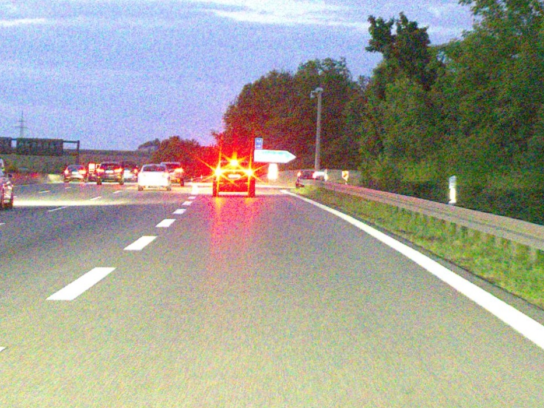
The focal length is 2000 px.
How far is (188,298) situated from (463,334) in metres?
5.23

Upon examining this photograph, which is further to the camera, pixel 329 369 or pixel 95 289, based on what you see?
pixel 95 289

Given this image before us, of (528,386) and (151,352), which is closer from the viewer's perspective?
(528,386)

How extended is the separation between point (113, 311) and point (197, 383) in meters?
6.60

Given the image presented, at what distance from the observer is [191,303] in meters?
21.3

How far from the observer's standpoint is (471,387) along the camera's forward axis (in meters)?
13.5

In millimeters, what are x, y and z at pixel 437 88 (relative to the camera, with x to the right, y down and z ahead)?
(6496, -4510, 78144)

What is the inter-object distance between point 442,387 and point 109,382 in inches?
90.0

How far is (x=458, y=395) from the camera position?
13.1 metres

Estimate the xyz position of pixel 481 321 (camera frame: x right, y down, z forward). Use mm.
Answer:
(1981, 1100, 18816)

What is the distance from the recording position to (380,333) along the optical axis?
1775 centimetres

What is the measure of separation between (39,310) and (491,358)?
239 inches

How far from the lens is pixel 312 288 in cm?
2365

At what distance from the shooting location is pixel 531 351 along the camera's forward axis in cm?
1610

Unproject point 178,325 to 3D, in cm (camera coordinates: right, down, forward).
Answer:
(-87, 112, 1850)

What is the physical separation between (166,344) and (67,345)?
814mm

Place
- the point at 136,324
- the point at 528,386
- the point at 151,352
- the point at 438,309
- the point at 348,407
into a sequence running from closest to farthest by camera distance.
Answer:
the point at 348,407
the point at 528,386
the point at 151,352
the point at 136,324
the point at 438,309

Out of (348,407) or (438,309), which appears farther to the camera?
(438,309)

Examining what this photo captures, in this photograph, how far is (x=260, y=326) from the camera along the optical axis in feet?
60.7

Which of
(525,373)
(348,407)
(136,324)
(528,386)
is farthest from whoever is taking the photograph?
(136,324)

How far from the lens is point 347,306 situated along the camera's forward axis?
2101cm

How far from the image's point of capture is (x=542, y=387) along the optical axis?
13.6 m

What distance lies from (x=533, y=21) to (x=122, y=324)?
46950mm
